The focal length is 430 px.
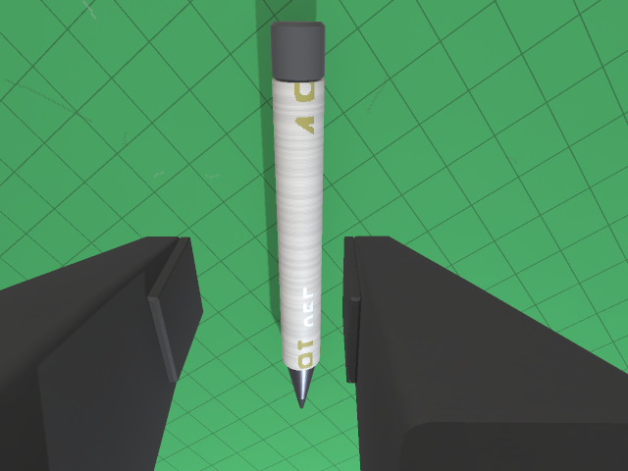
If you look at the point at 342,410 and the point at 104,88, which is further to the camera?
the point at 342,410

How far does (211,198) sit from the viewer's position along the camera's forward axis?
15.1cm

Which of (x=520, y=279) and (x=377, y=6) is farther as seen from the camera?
(x=520, y=279)

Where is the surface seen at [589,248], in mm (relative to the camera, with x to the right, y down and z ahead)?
(98, 5, 154)

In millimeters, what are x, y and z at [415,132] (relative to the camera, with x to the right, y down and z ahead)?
(32, -33, 138)

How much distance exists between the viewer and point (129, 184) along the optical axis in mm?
150

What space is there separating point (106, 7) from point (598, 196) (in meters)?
0.17

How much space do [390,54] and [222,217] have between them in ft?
0.25

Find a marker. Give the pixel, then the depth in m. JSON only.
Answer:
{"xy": [299, 190], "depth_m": 0.133}

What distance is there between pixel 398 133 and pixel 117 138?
0.09 m

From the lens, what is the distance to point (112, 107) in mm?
138

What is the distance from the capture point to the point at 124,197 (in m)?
0.15

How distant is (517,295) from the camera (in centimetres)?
16.5

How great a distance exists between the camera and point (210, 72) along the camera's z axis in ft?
0.43

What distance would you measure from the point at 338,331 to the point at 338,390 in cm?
3.3

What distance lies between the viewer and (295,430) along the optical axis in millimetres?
204

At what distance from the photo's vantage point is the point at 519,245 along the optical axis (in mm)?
155
